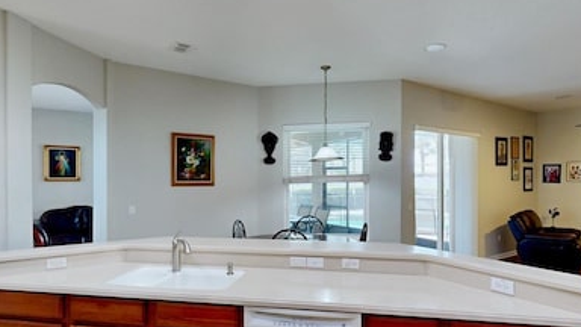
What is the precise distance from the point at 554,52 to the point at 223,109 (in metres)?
3.80

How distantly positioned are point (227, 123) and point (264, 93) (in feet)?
2.31

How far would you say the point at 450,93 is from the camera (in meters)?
6.38

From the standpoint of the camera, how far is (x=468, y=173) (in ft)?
23.0

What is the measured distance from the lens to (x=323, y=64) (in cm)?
480

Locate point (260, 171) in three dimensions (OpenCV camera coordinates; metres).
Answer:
(-0.42, 0.12, 5.89)

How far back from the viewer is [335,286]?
7.48ft

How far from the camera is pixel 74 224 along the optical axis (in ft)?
23.1

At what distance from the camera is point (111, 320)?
87.3 inches

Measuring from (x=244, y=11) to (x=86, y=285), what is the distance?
2.24 meters

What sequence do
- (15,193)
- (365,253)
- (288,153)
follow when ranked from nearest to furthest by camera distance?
(365,253), (15,193), (288,153)

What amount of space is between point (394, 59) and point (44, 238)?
5.12 meters

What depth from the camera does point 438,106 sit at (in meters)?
6.15

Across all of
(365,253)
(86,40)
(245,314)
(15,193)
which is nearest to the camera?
(245,314)

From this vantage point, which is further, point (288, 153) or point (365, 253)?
point (288, 153)

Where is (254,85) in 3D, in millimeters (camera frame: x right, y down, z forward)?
(-494, -1067, 5857)

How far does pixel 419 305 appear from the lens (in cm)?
194

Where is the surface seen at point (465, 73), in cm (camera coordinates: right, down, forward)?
(214, -110, 525)

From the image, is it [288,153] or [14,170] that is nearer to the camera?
[14,170]

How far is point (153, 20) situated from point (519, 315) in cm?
327

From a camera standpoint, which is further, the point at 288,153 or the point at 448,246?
the point at 448,246

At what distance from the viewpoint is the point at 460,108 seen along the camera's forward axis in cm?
657

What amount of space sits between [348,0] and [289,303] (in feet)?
7.16
